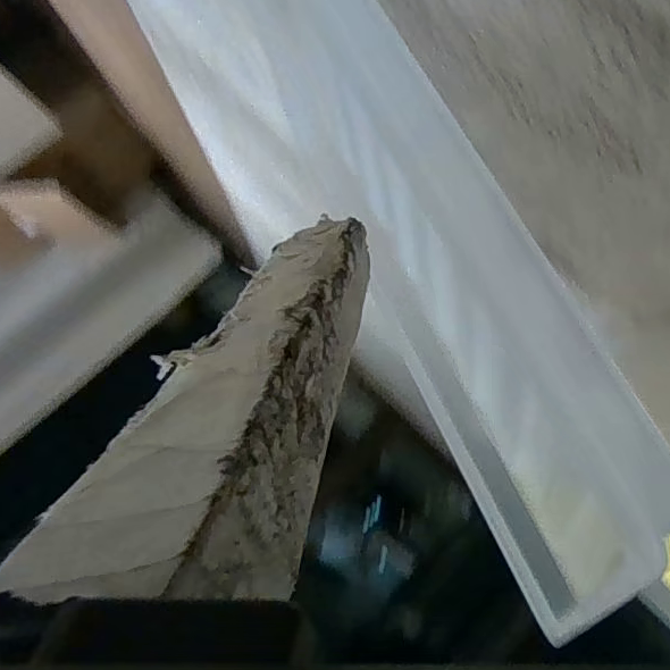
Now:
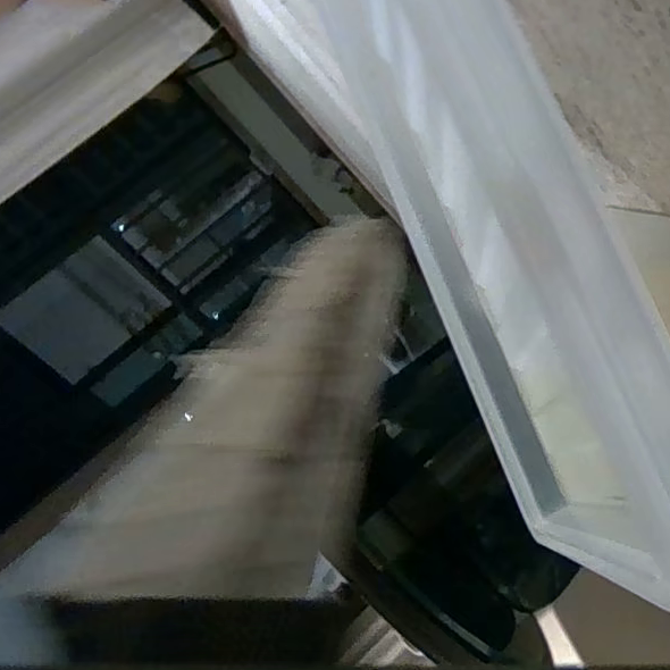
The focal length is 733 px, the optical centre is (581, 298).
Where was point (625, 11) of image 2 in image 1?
[570, 151]
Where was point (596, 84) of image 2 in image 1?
[559, 219]
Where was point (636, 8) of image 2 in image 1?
[578, 147]
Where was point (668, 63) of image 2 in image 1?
[610, 186]
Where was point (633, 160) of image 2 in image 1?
[600, 281]
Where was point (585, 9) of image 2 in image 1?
[540, 157]
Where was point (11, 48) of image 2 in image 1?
[33, 291]
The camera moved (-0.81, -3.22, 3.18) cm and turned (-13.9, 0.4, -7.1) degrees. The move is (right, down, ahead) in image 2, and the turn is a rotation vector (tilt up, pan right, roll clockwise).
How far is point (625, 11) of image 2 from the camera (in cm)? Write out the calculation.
Match in image 1: (570, 151)
Lens distortion: small
With the camera's turn undone = (570, 151) rotated by (13.9, -0.4, 7.1) degrees = (595, -48)
Parallax in y = -48 - 11 = -59 px
Pixels from centre = -48 - 298 = -346 px
Depth = (focal length * move down - pixels from centre * move ahead) / parallax = (733 * (-3.22) - (-346) * 3.18) / (-59) = (-2360.26 - (-1100.28)) / (-59) = -1259.98 / (-59) = 21.4 cm
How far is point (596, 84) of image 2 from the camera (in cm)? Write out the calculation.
Match in image 1: (559, 219)
Lens distortion: small
With the camera's turn undone = (559, 219) rotated by (13.9, -0.4, 7.1) degrees = (574, 28)
Parallax in y = 28 - 84 = -56 px
Pixels from centre = 28 - 298 = -270 px
Depth = (focal length * move down - pixels from centre * move ahead) / parallax = (733 * (-3.22) - (-270) * 3.18) / (-56) = (-2360.26 - (-858.6)) / (-56) = -1501.66 / (-56) = 26.8 cm
